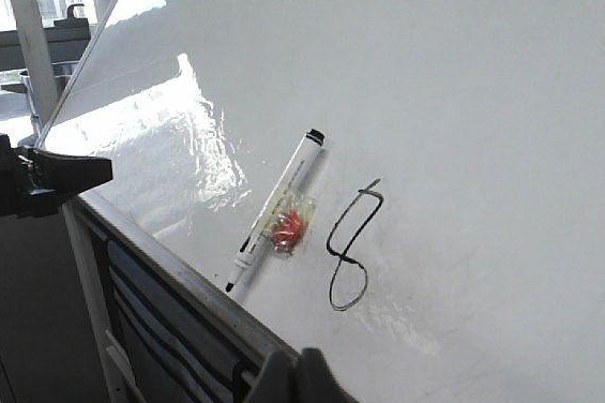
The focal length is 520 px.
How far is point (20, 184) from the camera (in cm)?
43.2
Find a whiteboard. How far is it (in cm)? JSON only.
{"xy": [485, 340], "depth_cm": 27.5}
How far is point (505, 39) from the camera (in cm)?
32.6
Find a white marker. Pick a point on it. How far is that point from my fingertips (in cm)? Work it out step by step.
Where the fingertips would meet: pixel (296, 388), depth: about 11.7 cm
White marker: pixel (308, 147), depth: about 39.0 cm
Ahead = object depth - fingertip depth = 39.0 - 11.7 = 27.3 cm
Right of the fingertips: about 1.1 cm
Down from the fingertips: about -10.5 cm
Distance = sqrt(ahead^2 + right^2 + down^2) = sqrt(27.3^2 + 1.1^2 + (-10.5)^2) = 29.3 cm
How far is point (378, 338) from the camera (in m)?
0.32
